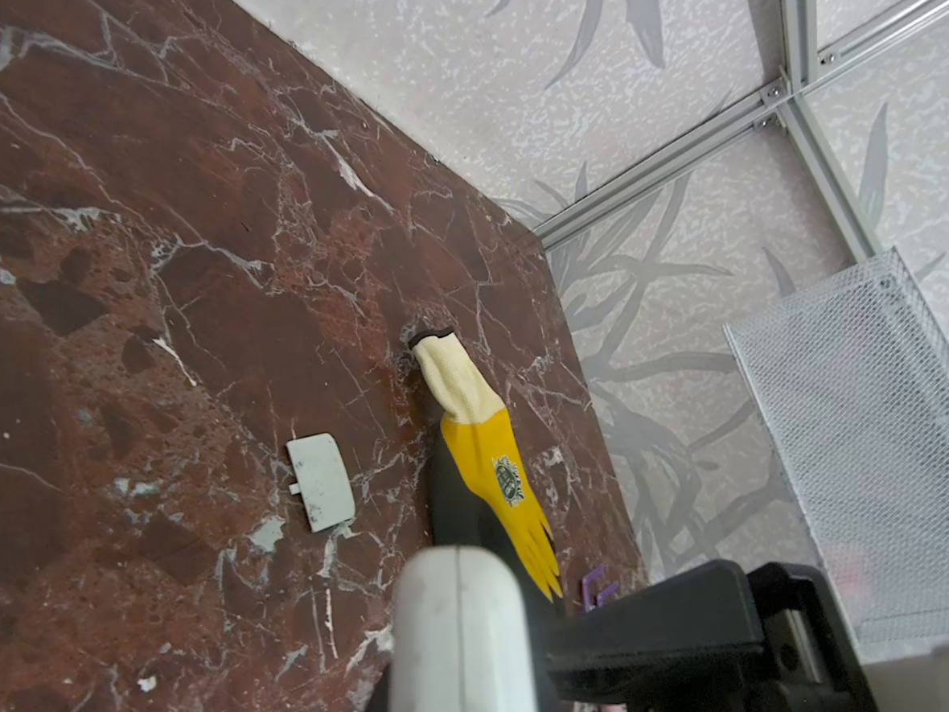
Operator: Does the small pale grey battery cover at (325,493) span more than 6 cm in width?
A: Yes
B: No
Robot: B
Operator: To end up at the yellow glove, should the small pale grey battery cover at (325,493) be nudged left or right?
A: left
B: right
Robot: B
